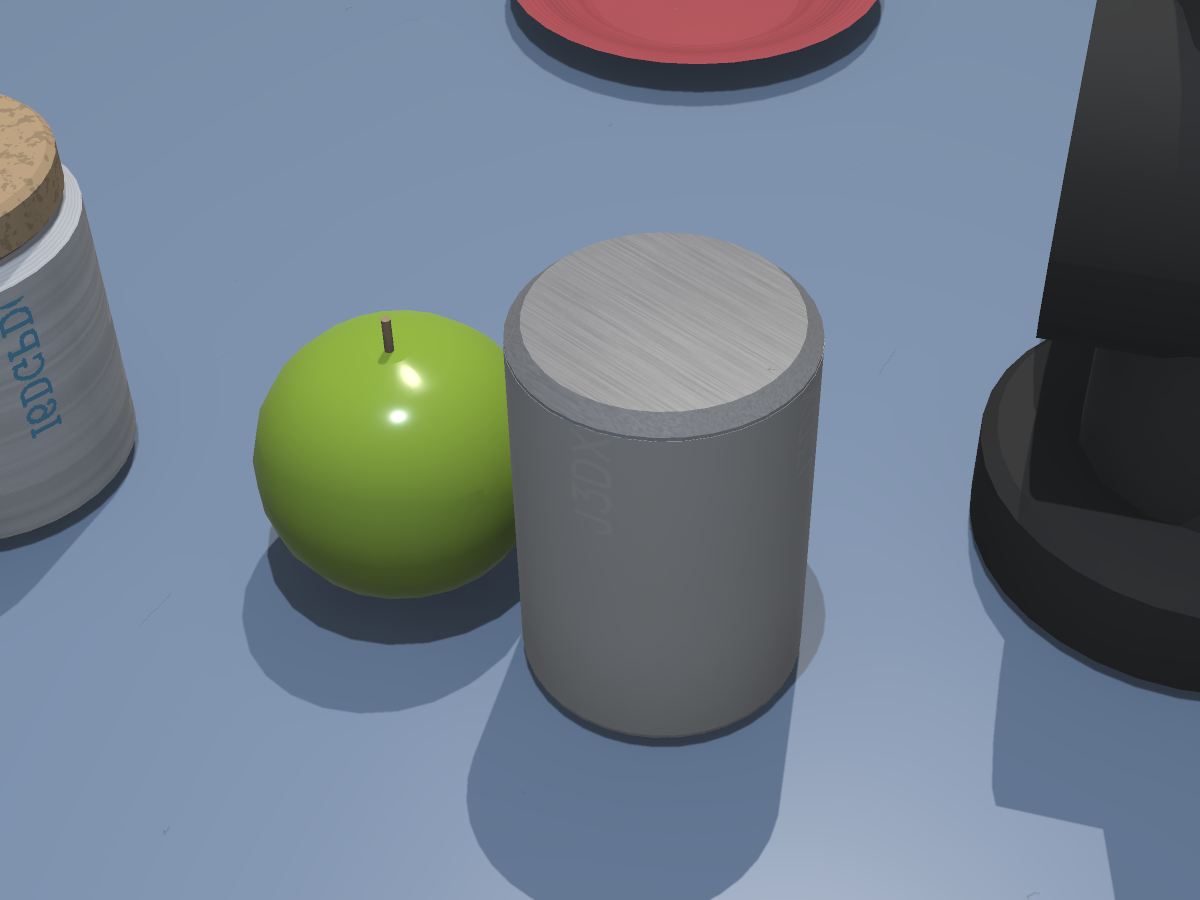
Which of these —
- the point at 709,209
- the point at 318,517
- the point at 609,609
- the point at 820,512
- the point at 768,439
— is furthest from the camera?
the point at 709,209

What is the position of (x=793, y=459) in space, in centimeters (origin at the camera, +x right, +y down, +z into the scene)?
(4.4, 0.2, 43.1)

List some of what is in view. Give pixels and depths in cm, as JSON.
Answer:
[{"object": "can", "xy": [662, 478], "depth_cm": 41.5}]

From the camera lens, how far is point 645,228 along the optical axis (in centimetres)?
64.4

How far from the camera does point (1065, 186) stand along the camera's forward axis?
418 mm

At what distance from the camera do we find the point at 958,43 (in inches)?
28.77

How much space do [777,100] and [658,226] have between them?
0.300ft

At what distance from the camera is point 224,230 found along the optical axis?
64.8 cm

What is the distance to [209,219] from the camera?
0.653m

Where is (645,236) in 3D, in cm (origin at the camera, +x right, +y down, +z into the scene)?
(1.1, -5.2, 45.5)

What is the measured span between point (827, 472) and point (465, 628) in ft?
0.391

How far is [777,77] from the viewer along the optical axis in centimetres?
71.5

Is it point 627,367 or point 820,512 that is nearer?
point 627,367

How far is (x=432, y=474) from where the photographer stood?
0.471 m

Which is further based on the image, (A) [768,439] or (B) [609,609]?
(B) [609,609]

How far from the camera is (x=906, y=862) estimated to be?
1.481 ft

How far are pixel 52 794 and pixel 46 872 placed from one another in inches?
0.93

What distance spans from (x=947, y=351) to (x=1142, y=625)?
0.142 meters
